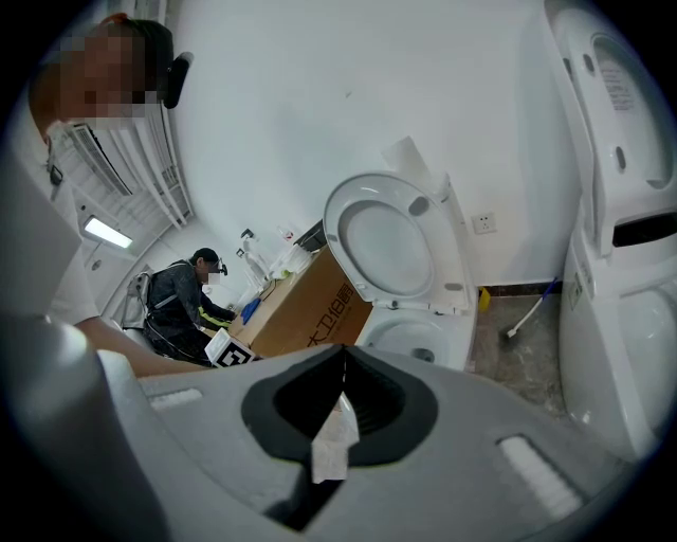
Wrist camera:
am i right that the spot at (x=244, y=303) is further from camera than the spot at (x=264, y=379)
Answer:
Yes
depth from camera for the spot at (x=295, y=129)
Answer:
Around 556 mm
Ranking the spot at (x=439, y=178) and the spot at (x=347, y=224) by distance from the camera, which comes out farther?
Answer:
The spot at (x=347, y=224)
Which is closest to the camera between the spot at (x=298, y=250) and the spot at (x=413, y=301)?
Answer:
The spot at (x=413, y=301)
